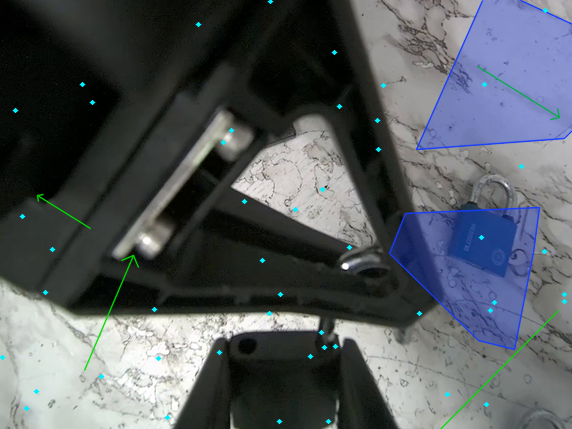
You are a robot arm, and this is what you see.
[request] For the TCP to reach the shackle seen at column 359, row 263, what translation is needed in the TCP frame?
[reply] right: 1.9 centimetres, then up: 3.1 centimetres, then forward: 0.2 centimetres
